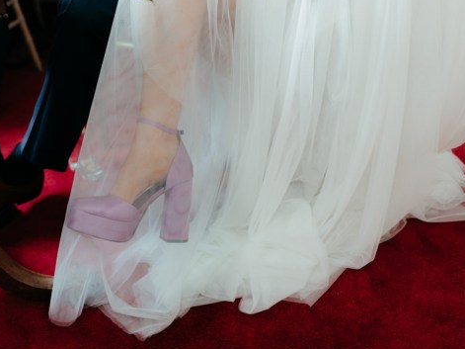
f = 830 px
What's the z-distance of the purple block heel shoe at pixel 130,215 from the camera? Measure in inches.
Approximately 55.3 in.
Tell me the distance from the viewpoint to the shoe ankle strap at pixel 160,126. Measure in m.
It's roughly 1.442 m from the lens.
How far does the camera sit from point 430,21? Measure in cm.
142.8 cm.
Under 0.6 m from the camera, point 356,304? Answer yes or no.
No
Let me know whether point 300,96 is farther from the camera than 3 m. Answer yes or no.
No
